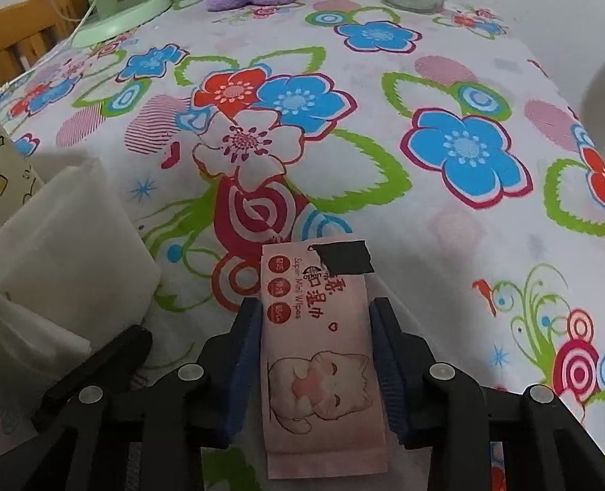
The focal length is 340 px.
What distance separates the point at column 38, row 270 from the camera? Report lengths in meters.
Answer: 0.07 m
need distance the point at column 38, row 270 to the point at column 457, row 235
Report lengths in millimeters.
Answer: 162 mm
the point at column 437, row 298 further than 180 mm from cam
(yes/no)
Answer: No
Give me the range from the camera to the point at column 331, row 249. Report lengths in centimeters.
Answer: 14 cm
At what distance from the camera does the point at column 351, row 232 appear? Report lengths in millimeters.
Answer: 149 mm
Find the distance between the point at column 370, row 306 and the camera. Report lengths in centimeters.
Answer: 12 cm
